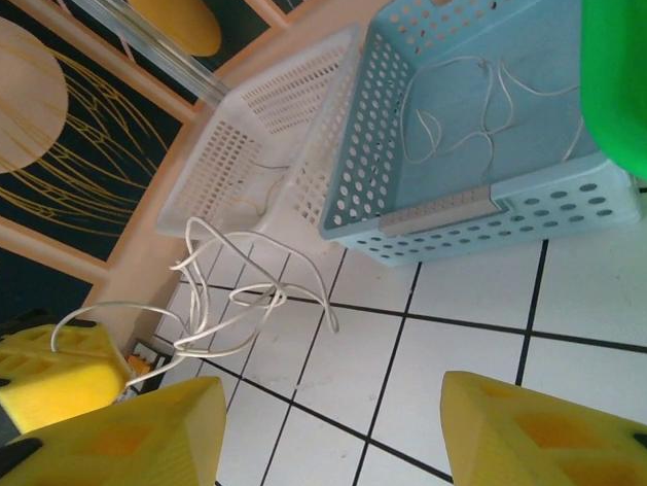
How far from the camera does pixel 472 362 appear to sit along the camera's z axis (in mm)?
276

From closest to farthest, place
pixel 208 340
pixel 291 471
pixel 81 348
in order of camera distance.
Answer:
pixel 81 348 < pixel 291 471 < pixel 208 340

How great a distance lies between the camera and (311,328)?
41.1cm

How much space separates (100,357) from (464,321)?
23.4 cm

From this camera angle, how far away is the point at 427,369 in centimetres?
29.8

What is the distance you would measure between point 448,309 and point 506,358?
58mm

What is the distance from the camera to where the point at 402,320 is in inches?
13.17

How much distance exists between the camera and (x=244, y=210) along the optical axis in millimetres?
647

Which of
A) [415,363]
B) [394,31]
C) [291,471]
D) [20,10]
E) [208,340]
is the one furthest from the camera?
[20,10]

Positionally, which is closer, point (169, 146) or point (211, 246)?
point (211, 246)

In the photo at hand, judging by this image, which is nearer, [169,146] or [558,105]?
[558,105]

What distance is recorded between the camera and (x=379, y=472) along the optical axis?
286mm

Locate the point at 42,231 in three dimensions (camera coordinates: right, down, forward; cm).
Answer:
(-46.2, -1.9, 66.0)

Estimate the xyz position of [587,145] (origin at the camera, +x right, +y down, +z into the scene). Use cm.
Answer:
(18.6, -6.8, 28.4)

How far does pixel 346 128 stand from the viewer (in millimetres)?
378

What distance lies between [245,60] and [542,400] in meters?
0.78

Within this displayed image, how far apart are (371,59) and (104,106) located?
533 millimetres

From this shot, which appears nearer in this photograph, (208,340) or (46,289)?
(208,340)

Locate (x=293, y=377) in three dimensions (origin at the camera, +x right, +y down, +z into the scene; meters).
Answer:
(-0.029, 0.131, 0.396)

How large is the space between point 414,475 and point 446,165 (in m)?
0.26

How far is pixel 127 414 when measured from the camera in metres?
0.07

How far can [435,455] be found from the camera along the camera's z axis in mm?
264

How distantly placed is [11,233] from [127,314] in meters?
0.22
